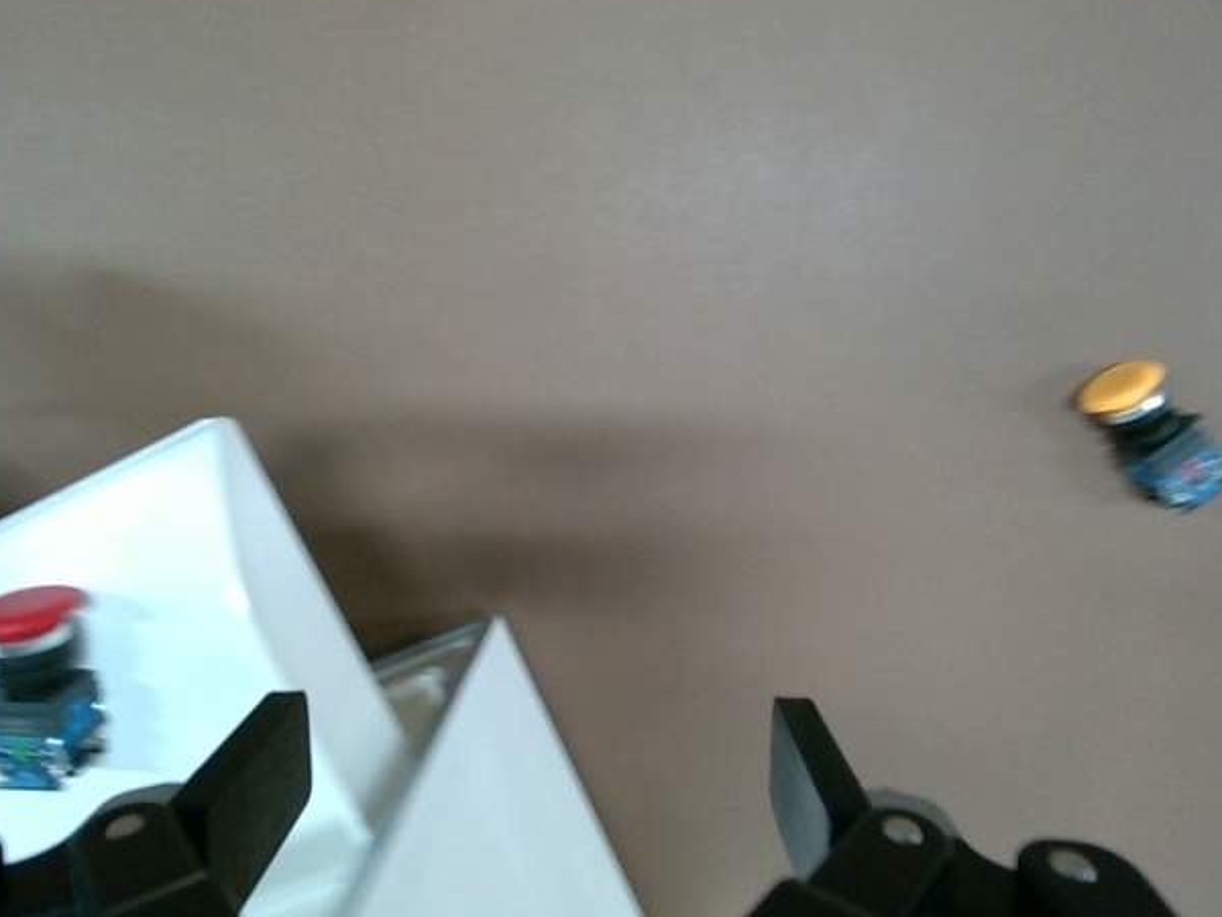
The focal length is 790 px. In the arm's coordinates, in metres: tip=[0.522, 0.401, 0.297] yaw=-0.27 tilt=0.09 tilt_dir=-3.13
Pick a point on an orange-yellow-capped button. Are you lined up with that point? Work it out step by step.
Orange-yellow-capped button: pixel (1121, 386)
Going straight down, the gripper lands at: (619, 460)
Error right in the picture ≈ 0.268 m
Error up in the picture ≈ 0.044 m
Picture right, in the arm's axes = (cos(yaw), sin(yaw)) = (cos(-0.27), sin(-0.27)) = (0.964, -0.267)
Picture up, in the arm's axes = (-sin(yaw), cos(yaw)) = (0.267, 0.964)
Move = error right · picture right + error up · picture up = 0.268 · (0.964, -0.267) + 0.044 · (0.267, 0.964) = (0.270, -0.029) m
New position = tip + move = (0.522, 0.401) + (0.270, -0.029) = (0.792, 0.372) m
Length of the move = √(0.270² + (-0.029)²) = 0.272 m
Lined up (within 0.02 m)? 0.272 ≥ 0.02, so no
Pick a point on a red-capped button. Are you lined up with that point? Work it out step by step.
Red-capped button: pixel (17, 616)
Going straight down, the gripper lands at: (619, 460)
Error right in the picture ≈ -0.239 m
Error up in the picture ≈ -0.034 m
Picture right, in the arm's axes = (cos(yaw), sin(yaw)) = (cos(-0.27), sin(-0.27)) = (0.964, -0.267)
Picture up, in the arm's axes = (-sin(yaw), cos(yaw)) = (0.267, 0.964)
Move = error right · picture right + error up · picture up = -0.239 · (0.964, -0.267) + (-0.034) · (0.267, 0.964) = (-0.239, 0.031) m
New position = tip + move = (0.522, 0.401) + (-0.239, 0.031) = (0.283, 0.432) m
Length of the move = √((-0.239)² + 0.031²) = 0.241 m
Lined up (within 0.02 m)? 0.241 ≥ 0.02, so no
